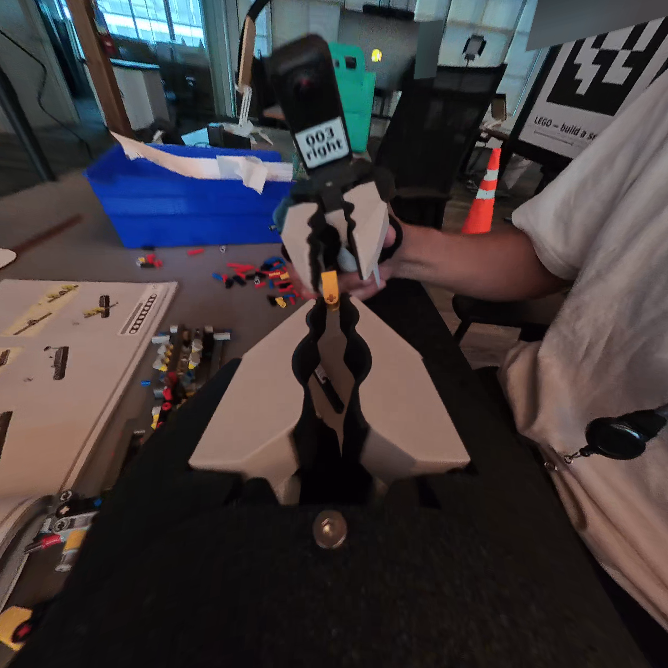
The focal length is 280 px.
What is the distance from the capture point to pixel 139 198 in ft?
1.245

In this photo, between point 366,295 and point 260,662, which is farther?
point 366,295

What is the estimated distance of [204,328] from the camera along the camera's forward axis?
28.5cm

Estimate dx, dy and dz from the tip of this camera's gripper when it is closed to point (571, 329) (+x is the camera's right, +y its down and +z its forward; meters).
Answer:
(0.245, 0.010, 0.136)

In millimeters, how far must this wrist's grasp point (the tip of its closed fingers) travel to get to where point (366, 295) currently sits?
120

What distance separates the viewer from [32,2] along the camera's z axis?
3573mm

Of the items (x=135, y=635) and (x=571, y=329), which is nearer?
(x=135, y=635)

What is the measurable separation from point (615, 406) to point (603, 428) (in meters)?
0.042

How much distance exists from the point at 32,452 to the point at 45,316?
0.171 metres

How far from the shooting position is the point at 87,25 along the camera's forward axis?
9.249 feet

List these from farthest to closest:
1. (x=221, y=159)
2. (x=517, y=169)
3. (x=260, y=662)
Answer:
(x=517, y=169) > (x=221, y=159) > (x=260, y=662)

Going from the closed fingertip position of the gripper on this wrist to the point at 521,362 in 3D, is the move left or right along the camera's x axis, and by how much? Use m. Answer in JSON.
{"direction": "right", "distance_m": 0.228}

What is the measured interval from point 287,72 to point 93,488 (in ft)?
1.017

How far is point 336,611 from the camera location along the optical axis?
41mm

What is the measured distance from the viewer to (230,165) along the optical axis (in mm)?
390

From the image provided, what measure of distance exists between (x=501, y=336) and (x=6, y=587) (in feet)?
5.679

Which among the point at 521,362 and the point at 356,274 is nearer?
the point at 356,274

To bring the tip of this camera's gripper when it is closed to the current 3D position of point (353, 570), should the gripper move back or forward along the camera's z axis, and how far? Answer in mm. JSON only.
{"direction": "back", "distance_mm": 108}

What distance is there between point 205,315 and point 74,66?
22.531 feet

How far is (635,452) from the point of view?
0.199m

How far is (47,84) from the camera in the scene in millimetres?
3791

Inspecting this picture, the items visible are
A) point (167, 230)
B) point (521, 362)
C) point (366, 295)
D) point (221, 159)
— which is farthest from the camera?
point (167, 230)

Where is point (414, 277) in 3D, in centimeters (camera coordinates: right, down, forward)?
(9.9, -6.9, 34.3)

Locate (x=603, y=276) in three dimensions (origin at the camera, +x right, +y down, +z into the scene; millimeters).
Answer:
(248, -53, 257)

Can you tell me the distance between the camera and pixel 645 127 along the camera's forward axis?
252 millimetres

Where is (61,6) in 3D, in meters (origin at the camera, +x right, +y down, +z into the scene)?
(-3.824, -4.589, 3.926)

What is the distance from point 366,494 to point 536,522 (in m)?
0.171
